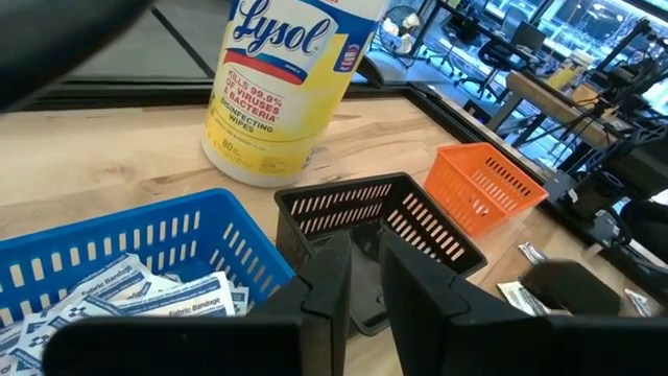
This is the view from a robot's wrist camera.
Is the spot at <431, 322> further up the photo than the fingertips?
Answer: no
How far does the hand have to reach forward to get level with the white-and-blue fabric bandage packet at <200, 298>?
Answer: 52 mm
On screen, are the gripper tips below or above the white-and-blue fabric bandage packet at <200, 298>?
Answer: above
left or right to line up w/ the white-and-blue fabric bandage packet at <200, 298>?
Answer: left
